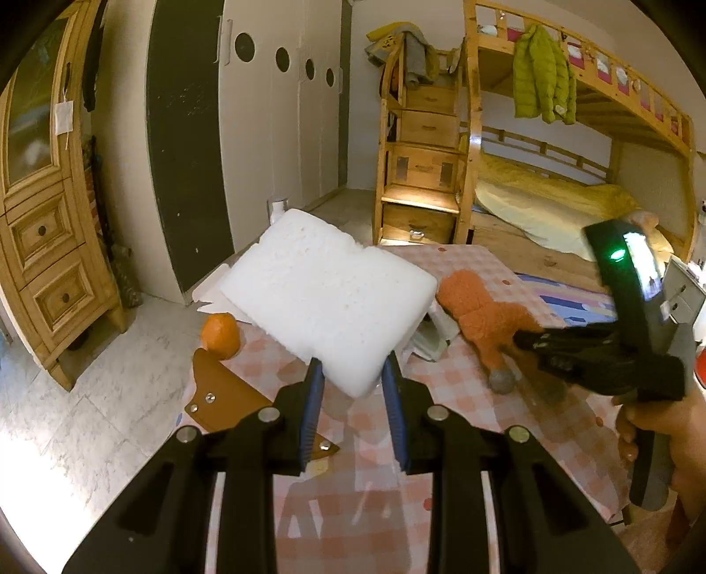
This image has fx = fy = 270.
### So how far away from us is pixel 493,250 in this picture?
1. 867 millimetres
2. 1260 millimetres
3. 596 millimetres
2. 1260 millimetres

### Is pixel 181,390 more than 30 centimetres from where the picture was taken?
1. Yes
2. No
1. Yes

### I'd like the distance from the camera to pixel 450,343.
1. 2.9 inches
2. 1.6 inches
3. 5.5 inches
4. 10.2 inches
4. 10.2 inches

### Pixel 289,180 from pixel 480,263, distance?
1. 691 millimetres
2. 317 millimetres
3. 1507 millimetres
3. 1507 millimetres

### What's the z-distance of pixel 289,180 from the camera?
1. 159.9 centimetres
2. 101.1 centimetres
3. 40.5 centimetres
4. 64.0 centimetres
1. 159.9 centimetres

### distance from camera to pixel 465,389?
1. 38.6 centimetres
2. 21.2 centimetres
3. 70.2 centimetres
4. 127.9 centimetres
2. 21.2 centimetres

